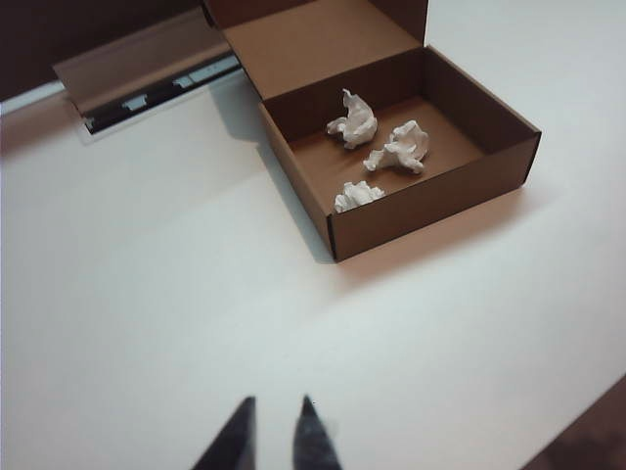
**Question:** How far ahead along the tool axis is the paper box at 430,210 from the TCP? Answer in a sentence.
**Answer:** That'd be 29.7 cm.

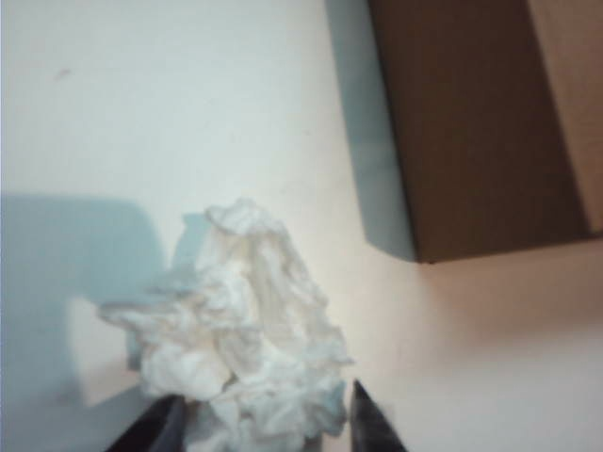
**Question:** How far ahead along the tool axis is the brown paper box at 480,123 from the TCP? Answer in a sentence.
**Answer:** That'd be 3.4 cm.

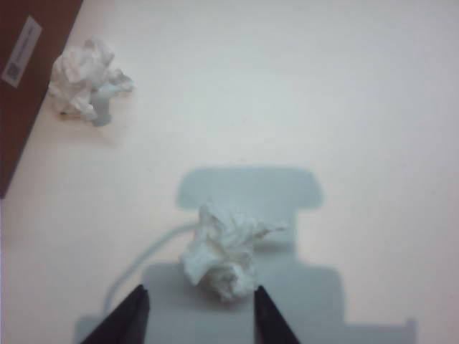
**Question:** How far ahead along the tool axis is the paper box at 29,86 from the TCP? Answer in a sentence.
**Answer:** That'd be 13.7 cm.

